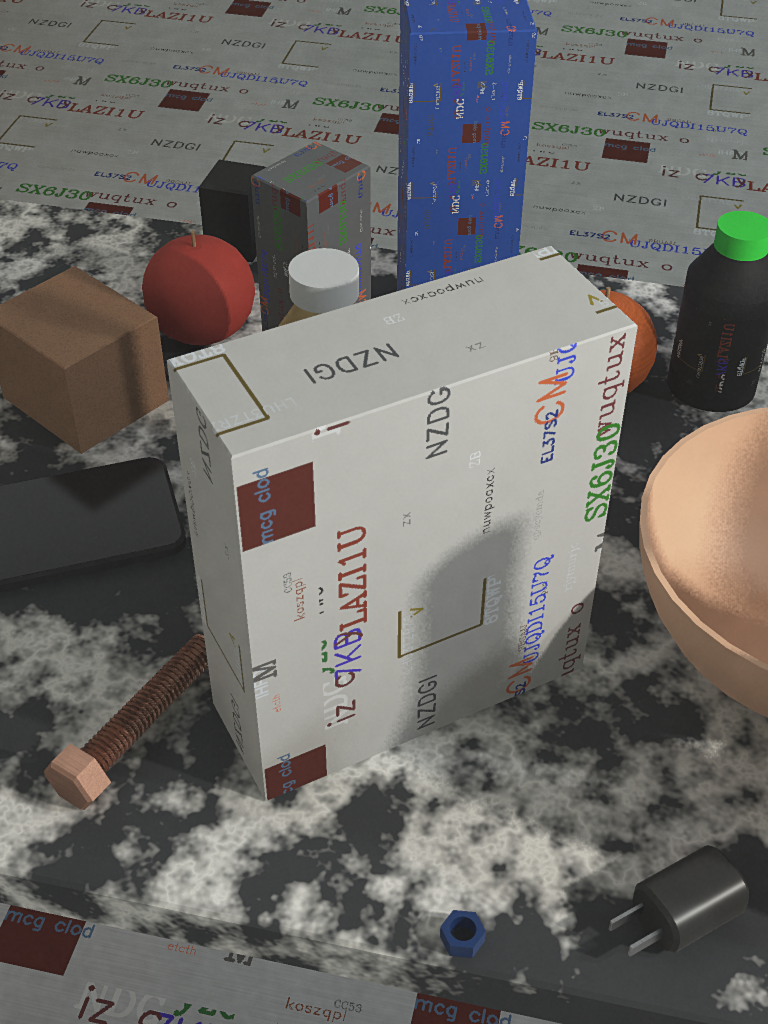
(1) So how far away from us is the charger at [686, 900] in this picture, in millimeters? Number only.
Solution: 544
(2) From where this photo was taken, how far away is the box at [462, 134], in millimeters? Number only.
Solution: 742
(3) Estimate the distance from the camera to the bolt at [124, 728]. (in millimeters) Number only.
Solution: 613
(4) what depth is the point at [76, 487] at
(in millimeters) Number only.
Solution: 741
